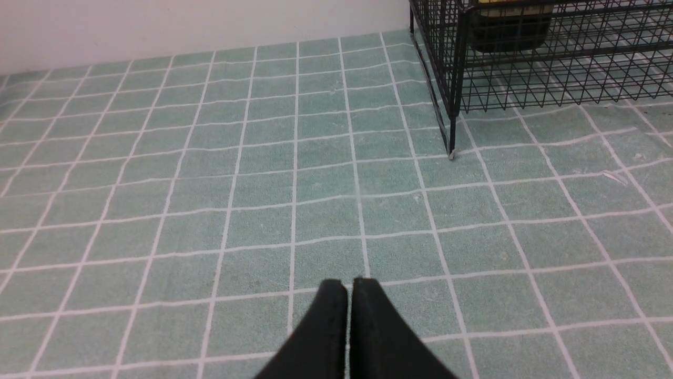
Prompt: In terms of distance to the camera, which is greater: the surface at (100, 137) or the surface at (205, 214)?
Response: the surface at (100, 137)

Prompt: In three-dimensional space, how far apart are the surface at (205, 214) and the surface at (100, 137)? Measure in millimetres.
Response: ~162 millimeters

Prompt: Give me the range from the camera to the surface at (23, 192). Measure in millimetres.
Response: ~382 millimeters

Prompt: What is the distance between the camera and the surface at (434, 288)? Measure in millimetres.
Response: ~286 millimeters

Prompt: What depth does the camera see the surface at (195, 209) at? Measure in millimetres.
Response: ~353 millimeters

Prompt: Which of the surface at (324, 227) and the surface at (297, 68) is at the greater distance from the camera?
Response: the surface at (297, 68)

